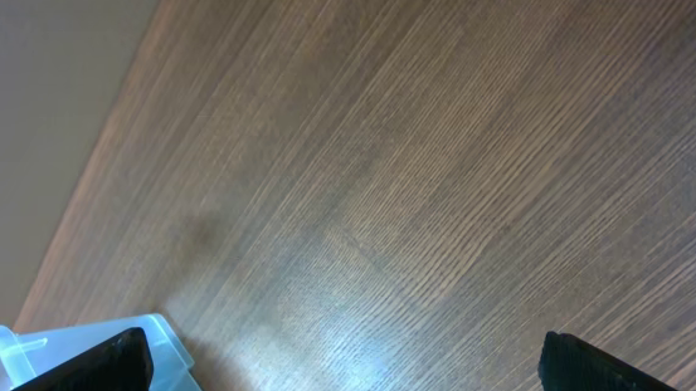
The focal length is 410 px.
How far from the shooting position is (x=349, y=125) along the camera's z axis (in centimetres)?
31.6

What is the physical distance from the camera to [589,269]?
9.55 inches

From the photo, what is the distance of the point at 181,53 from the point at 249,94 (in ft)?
0.32

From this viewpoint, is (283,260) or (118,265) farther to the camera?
(118,265)

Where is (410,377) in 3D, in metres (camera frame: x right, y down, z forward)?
(0.046, 0.132, 0.291)

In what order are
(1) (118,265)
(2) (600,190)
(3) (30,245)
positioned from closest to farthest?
1. (2) (600,190)
2. (1) (118,265)
3. (3) (30,245)

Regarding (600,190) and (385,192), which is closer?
(600,190)

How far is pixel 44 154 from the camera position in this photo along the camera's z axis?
0.44m

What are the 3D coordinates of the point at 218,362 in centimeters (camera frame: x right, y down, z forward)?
(-11.8, 15.3, 37.2)

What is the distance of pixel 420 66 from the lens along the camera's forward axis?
0.29m

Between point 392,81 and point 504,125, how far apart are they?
0.286ft

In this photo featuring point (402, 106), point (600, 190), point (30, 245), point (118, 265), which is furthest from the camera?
point (30, 245)

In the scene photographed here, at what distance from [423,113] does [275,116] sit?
0.13m

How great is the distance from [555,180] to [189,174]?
0.31 meters

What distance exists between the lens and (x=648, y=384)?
6.6 centimetres

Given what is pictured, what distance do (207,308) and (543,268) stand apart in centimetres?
28.9

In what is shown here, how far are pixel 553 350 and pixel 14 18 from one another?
1.547 feet

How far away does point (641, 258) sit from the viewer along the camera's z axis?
23.1 centimetres

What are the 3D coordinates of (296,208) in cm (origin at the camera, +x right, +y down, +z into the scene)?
(-4.2, 1.0, 33.6)

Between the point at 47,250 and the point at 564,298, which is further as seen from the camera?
the point at 47,250

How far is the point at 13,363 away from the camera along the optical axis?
0.932 ft

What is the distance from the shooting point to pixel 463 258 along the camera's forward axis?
276 millimetres

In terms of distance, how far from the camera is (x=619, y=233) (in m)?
0.24
